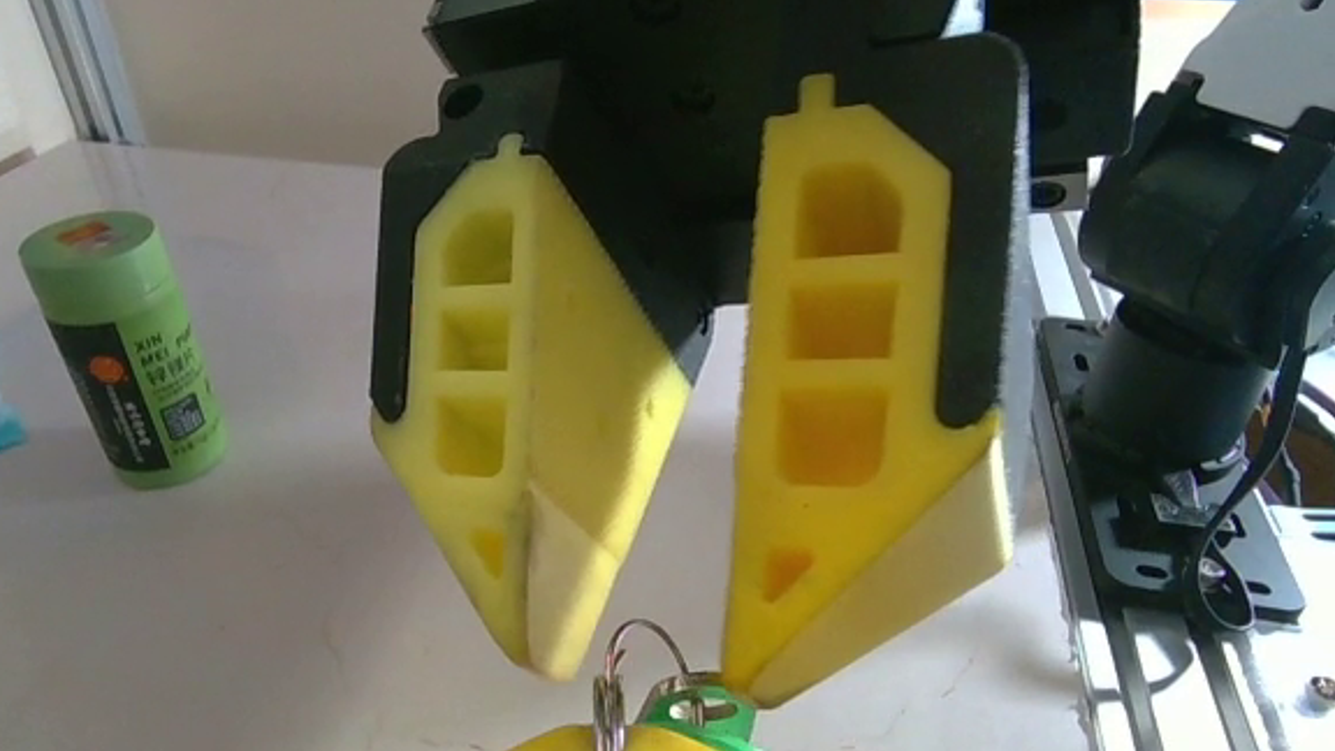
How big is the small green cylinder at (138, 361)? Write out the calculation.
True size ~ 11.6 cm
Edges: (76, 215), (190, 481)
Size in pixels = sqrt((190 - 76)**2 + (481 - 215)**2) = 289 px
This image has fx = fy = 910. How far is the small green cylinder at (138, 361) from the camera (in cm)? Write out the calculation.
Distance = focal length * true size / size in pixels = 910 * 11.6 / 289 = 36.5 cm
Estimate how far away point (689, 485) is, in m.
0.391
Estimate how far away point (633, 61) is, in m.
0.122
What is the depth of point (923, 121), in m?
0.092
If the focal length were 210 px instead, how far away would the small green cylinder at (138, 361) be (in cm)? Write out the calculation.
Distance = focal length * true size / size in pixels = 210 * 11.6 / 289 = 8.4 cm
